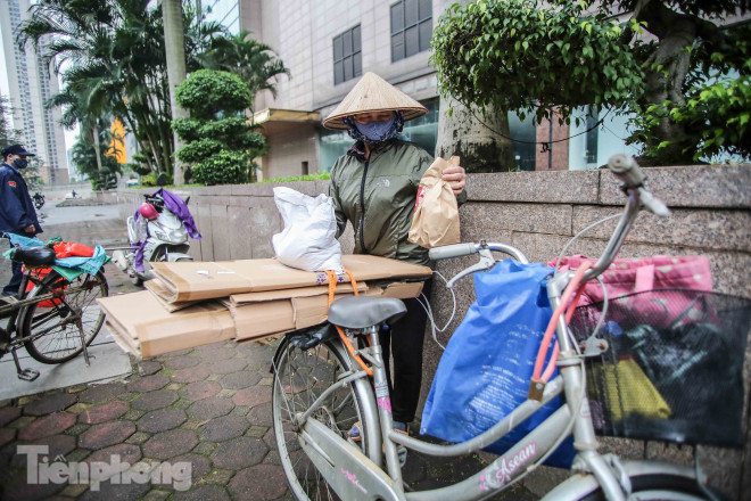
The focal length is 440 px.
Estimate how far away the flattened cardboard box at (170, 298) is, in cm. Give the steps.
Endpoints: (144, 282), (189, 306)
True span ≈ 22.1 cm
Apparent span = √((189 - 144)² + (306 - 282)²) = 51 px
Depth = focal length × true span / apparent span = 440 × 22.1 / 51 = 190.7 cm
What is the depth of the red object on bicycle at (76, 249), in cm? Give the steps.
Endpoints: (53, 250), (94, 248)
True span ≈ 35.7 cm
Apparent span = √((94 - 53)² + (250 - 248)²) = 41 px
Depth = focal length × true span / apparent span = 440 × 35.7 / 41 = 383.1 cm
